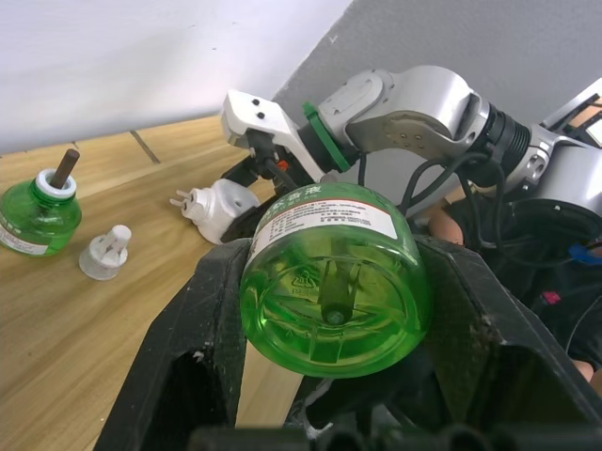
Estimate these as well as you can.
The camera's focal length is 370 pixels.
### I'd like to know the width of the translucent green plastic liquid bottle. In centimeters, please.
Close to 4.0 cm.

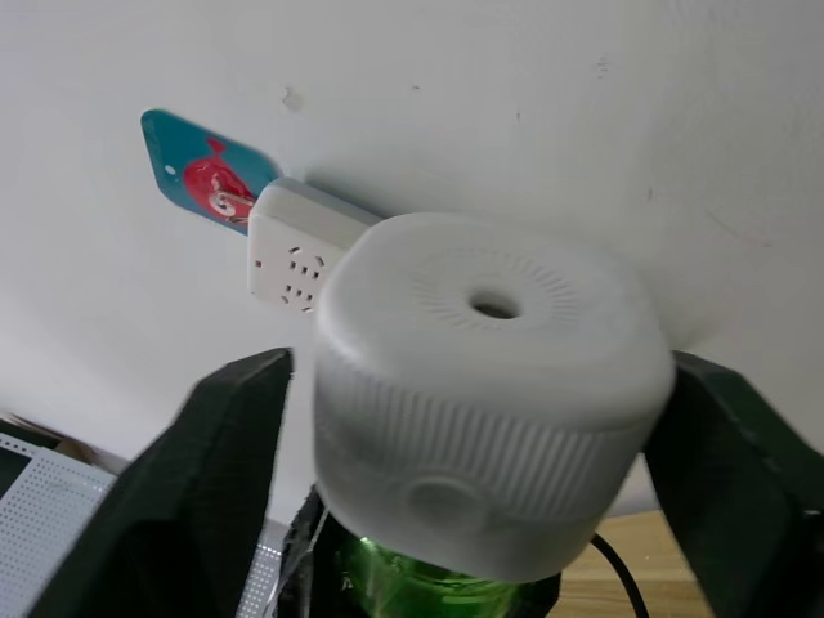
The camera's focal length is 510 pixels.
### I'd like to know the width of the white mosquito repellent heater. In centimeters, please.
Close to 5.1 cm.

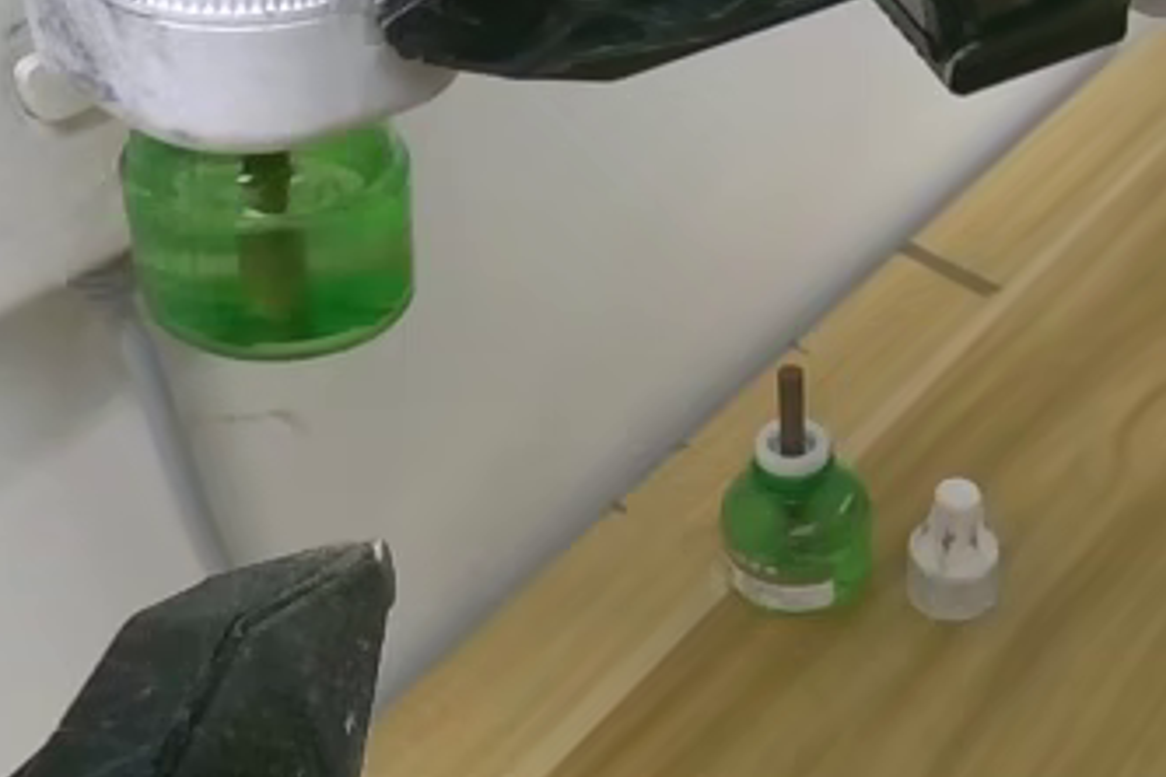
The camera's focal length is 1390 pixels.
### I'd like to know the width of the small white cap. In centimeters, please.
Close to 2.7 cm.

